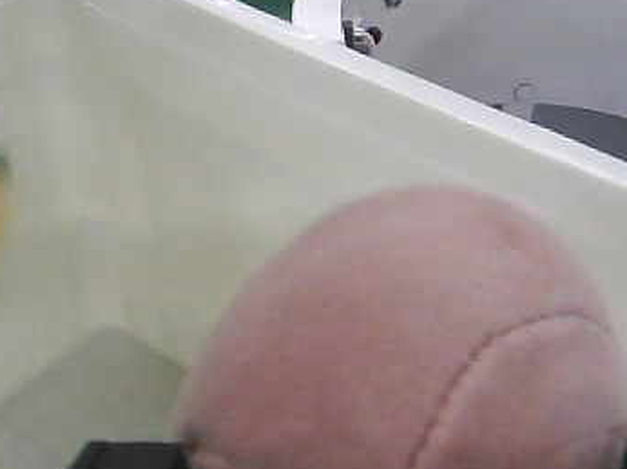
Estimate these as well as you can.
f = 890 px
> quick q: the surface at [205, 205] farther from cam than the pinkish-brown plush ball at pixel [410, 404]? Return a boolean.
true
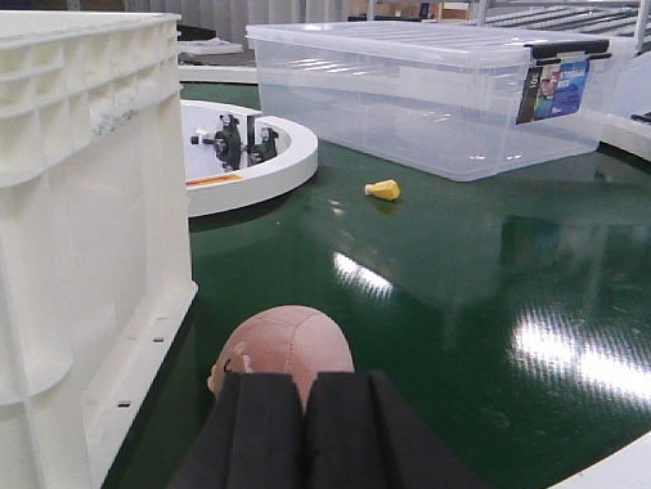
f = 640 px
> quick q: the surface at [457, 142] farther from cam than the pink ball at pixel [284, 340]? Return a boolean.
true
